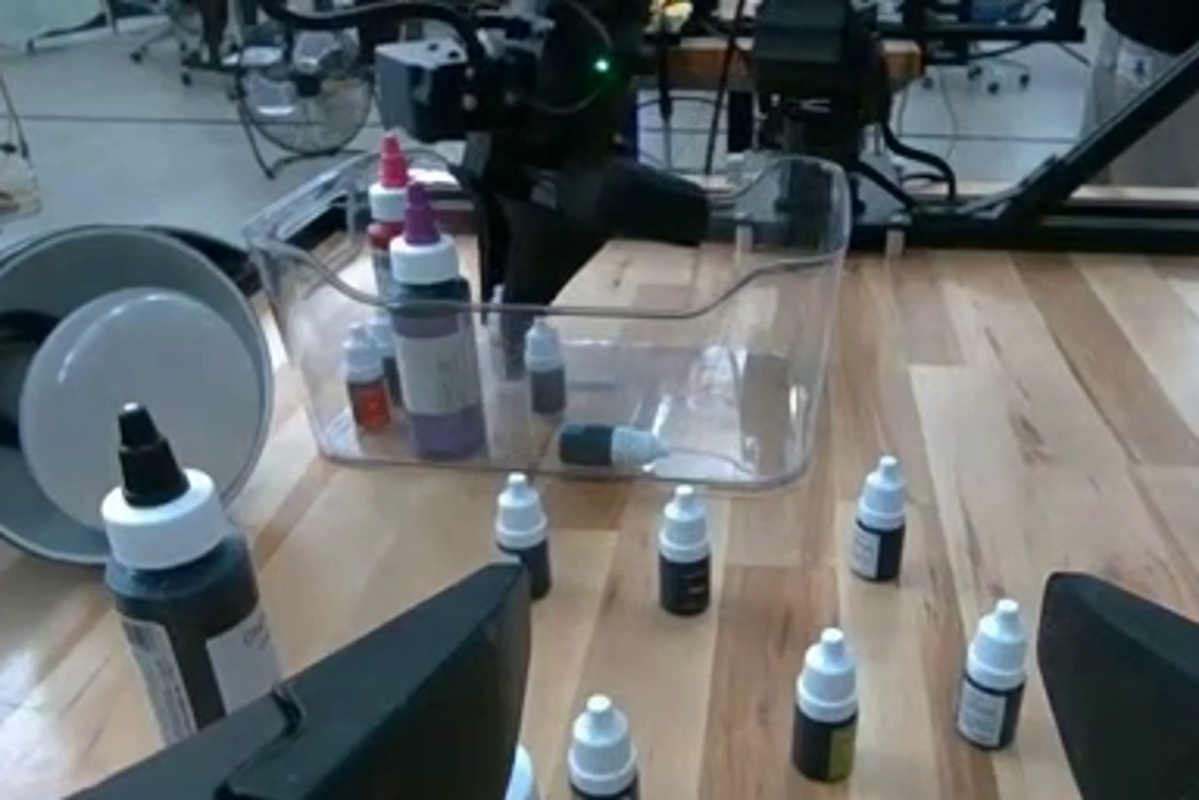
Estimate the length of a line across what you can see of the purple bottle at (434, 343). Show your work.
Actual size ≈ 13.0 cm
Edges: (414, 185), (450, 458)
Apparent size = √((450 − 414)² + (458 − 185)²) = 275 px
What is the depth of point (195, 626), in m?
0.267
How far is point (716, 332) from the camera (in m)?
0.412
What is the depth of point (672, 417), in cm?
44.0
